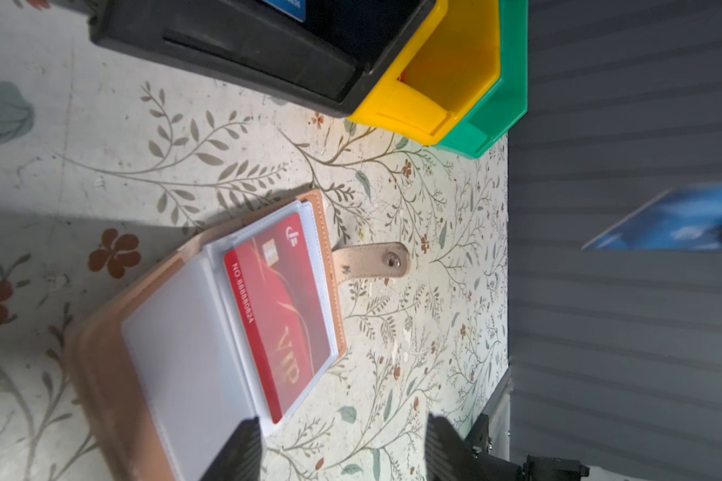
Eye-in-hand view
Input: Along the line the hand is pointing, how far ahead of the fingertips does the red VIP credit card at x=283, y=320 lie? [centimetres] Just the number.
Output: 7.9
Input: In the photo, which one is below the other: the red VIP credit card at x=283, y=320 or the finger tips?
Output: the finger tips
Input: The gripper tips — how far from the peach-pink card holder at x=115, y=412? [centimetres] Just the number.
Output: 7.7
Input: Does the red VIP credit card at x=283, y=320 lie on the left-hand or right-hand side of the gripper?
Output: left
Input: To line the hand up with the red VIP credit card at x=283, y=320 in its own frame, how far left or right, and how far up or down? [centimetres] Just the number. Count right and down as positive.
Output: [-2.8, 3.1]
